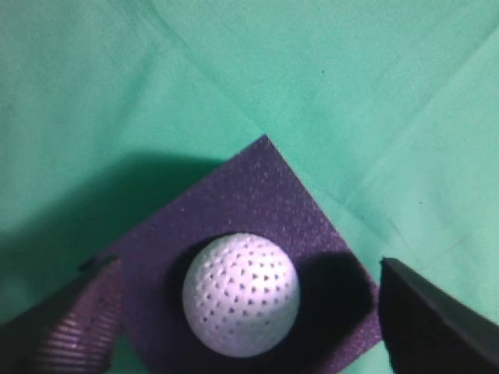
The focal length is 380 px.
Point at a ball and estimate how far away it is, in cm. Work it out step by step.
Location: (242, 294)
Opposite edges: (240, 233), (240, 357)
Apparent size = 357 - 233 = 124 px
True size ~ 4.0 cm
Distance = focal length * true size / apparent size = 380 * 4.0 / 124 = 12.3 cm
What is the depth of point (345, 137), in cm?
22.5
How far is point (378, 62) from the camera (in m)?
0.230
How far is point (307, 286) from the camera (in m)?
0.136
